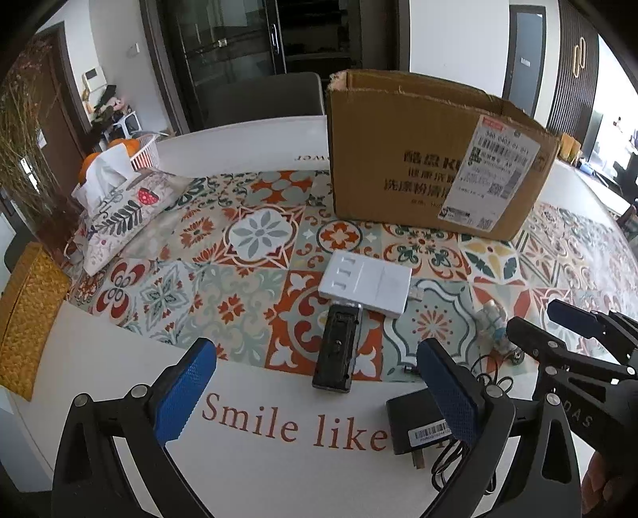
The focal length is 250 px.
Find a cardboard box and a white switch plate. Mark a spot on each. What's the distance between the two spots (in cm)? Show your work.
Cardboard box: at (424, 152), depth ≈ 18.7 cm
White switch plate: at (377, 285), depth ≈ 20.7 cm
Offset across the image ≈ 12.7 cm
Depth offset = 20.7 - 18.7 = 2.0 cm
Straight-line distance = √(offset across the image² + depth offset²) = √(12.7² + 2.0²) = 12.9 cm
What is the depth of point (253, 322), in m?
0.213
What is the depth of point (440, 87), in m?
0.226
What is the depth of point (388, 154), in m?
0.199
